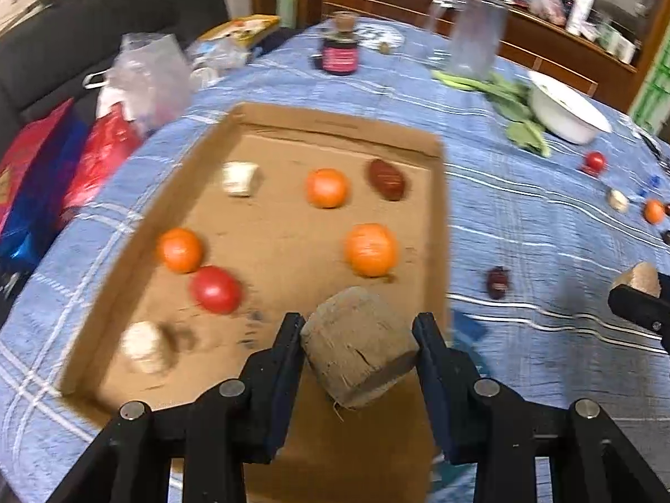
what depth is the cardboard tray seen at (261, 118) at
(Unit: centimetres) Roughly 32 centimetres.
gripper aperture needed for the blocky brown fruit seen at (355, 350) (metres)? That'd be about 0.03 metres.
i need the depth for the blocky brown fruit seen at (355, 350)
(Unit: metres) 0.09 metres.
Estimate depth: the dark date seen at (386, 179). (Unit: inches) That's 11 inches.
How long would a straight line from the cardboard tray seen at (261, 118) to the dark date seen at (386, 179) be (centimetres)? roughly 14 centimetres
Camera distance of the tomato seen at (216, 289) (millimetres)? It's about 191 millimetres away.
